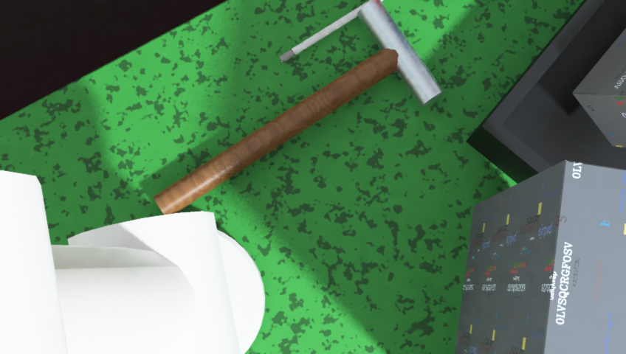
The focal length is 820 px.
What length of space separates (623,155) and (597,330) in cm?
34.4

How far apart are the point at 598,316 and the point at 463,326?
0.258m

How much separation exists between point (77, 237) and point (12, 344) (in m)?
0.273

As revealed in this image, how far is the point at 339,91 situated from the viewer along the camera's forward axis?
0.767 meters

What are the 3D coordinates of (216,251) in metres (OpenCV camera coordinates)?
(-0.070, 0.055, 0.596)

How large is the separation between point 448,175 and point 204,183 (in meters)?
0.232

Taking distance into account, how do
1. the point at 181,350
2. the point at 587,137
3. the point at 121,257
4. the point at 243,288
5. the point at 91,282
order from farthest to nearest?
1. the point at 587,137
2. the point at 243,288
3. the point at 181,350
4. the point at 121,257
5. the point at 91,282

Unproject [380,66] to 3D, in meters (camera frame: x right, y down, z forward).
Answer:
(0.064, -0.105, 0.770)

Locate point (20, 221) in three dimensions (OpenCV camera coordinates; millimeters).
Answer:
(-116, 18, 322)

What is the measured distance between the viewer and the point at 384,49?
2.552 feet

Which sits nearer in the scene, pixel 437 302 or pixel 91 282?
pixel 91 282

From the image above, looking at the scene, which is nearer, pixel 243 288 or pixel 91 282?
pixel 91 282

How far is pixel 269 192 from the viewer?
0.779 meters

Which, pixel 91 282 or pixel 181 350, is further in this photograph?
pixel 181 350

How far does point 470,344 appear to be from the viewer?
2.274 feet

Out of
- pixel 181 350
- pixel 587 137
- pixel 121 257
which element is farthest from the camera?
pixel 587 137

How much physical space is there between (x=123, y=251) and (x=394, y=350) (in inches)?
13.56

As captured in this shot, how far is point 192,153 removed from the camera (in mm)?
784

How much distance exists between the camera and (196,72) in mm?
795

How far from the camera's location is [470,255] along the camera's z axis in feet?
2.475

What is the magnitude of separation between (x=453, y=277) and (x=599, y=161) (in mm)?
180

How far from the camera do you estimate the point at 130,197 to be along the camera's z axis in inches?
30.66

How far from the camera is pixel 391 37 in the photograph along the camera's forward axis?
773 mm
